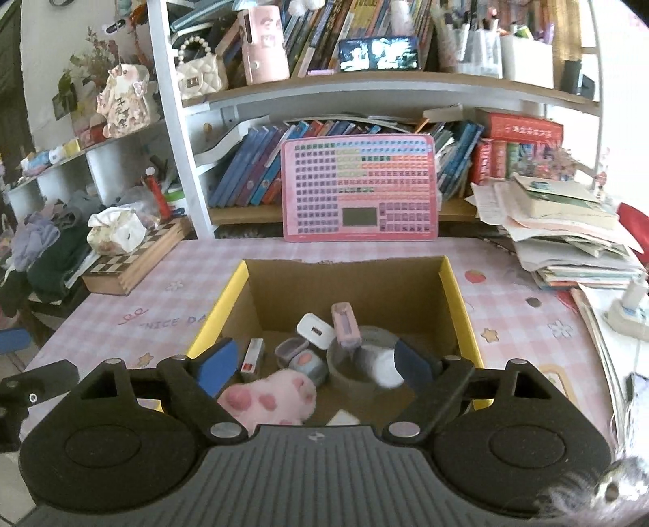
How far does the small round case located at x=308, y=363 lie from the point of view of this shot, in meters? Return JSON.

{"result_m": 0.311}

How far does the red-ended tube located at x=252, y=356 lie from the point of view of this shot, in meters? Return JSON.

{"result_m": 0.341}

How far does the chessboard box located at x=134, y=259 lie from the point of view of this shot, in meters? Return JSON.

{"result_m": 0.559}

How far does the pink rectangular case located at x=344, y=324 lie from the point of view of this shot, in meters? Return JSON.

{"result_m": 0.324}

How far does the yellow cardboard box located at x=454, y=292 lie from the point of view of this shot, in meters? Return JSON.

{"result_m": 0.265}

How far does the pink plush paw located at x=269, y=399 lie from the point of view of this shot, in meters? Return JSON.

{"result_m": 0.239}

